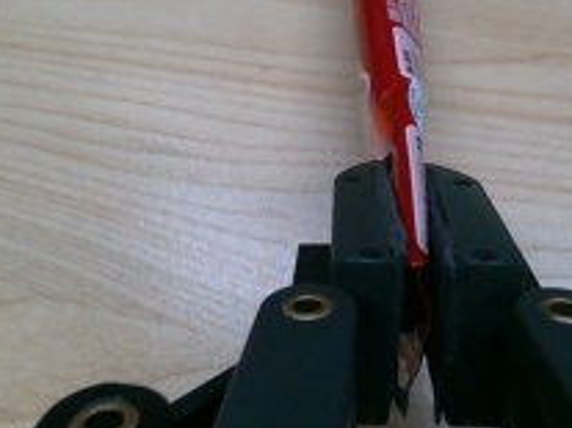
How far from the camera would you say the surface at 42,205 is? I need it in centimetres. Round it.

14

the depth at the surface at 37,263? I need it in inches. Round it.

5

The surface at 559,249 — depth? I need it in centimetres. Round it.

13

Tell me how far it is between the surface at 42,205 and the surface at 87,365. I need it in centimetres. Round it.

4

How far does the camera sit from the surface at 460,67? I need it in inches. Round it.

6

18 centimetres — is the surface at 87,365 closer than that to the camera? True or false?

True.

